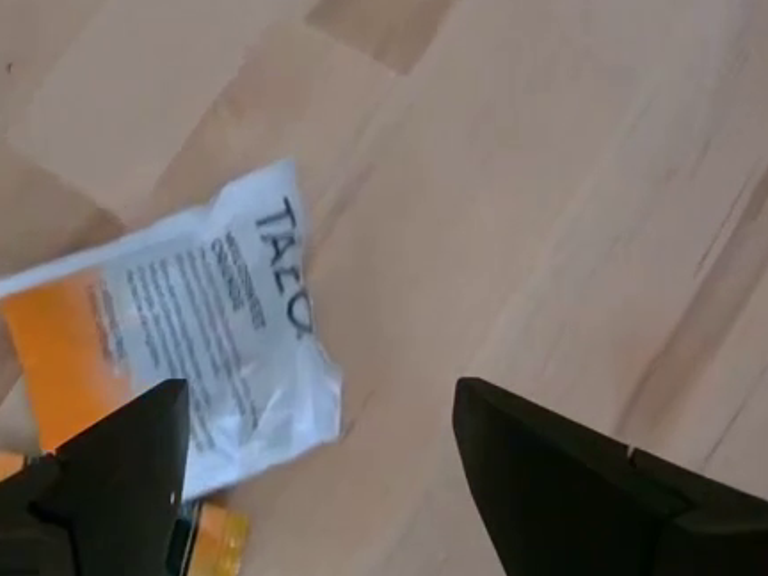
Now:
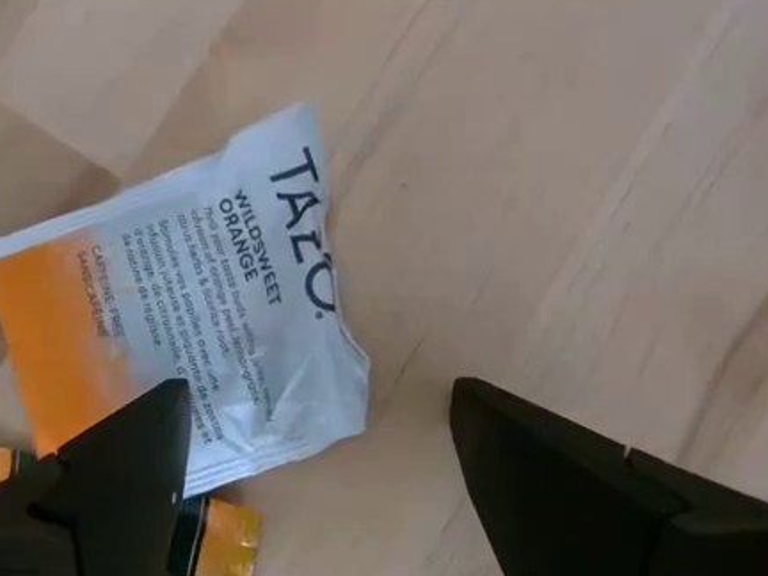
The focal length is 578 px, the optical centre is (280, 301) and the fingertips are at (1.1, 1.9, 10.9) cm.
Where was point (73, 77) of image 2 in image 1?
[85, 132]
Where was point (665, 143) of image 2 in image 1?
[591, 205]
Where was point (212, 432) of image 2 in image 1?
[205, 443]
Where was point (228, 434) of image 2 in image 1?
[219, 443]
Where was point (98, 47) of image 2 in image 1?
[108, 106]
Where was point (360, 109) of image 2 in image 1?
[335, 167]
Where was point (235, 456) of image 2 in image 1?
[225, 462]
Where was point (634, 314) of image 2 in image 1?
[565, 345]
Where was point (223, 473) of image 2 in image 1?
[214, 478]
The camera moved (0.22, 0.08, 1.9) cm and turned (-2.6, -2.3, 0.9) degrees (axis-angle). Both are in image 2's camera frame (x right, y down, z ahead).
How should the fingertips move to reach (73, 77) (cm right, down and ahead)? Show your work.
In image 1: (85, 132)
Lens distortion: small
With the camera's turn undone = (85, 132) rotated by (2.6, 2.3, -0.9) degrees = (105, 108)
Disparity in x = 105 - 73 = 32 px
Pixels from centre = 105 - 280 = -175 px
Depth = (focal length * move right - pixels from centre * move ahead) / disparity = (578 * 0.22 - (-175) * 1.9) / 32 = (127.16 - (-332.5)) / 32 = 459.66 / 32 = 14.4 cm
Right of the camera = (x - centre x) * depth / focal length = (73 - 280) * 14.4 / 578 = -5.2 cm
Down from the camera = (y - centre y) * depth / focal length = (77 - 301) * 14.4 / 578 = -5.6 cm
From the fingertips = (right, down, depth) - fingertips = (-5.2, -5.6, 14.4) - (1.1, 1.9, 10.9) = (-6.3, -7.5, 3.5) cm
Between the fingers? no
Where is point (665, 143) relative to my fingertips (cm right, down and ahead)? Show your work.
In image 1: (591, 205)
Lens distortion: small
With the camera's turn undone = (591, 205) rotated by (2.6, 2.3, -0.9) degrees = (623, 170)
Disparity in x = 623 - 665 = -42 px
Pixels from centre = 623 - 280 = 343 px
Depth = (focal length * move right - pixels from centre * move ahead) / disparity = (578 * 0.22 - 343 * 1.9) / (-42) = (127.16 - 651.7) / (-42) = -524.54 / (-42) = 12.5 cm
Right of the camera = (x - centre x) * depth / focal length = (665 - 280) * 12.5 / 578 = 8.3 cm
Down from the camera = (y - centre y) * depth / focal length = (143 - 301) * 12.5 / 578 = -3.4 cm
From the fingertips = (right, down, depth) - fingertips = (8.3, -3.4, 12.5) - (1.1, 1.9, 10.9) = (7.2, -5.3, 1.6) cm
Between the fingers? no
